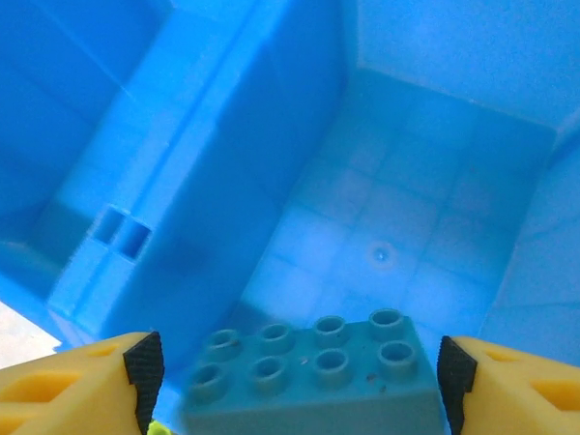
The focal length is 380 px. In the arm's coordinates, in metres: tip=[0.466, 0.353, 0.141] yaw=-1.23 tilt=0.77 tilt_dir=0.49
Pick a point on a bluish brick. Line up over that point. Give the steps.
Bluish brick: pixel (316, 356)
Spot straight below the gripper: (303, 351)
Error right in the image ≈ 0.004 m
Error up in the image ≈ -0.001 m
Image right, in the arm's axes = (cos(yaw), sin(yaw)) = (cos(-1.23), sin(-1.23)) = (0.334, -0.942)
Image up, in the arm's axes = (-sin(yaw), cos(yaw)) = (0.942, 0.334)
Move = error right × image right + error up × image up = 0.004 × (0.334, -0.942) + (-0.001) × (0.942, 0.334) = (0.000, -0.004) m
New position = tip + move = (0.466, 0.353) + (0.000, -0.004) = (0.466, 0.349) m
Distance to move = √(0.000² + (-0.004)²) = 0.004 m
Lined up before the move (within 0.02 m)? 0.004 < 0.02, so yes
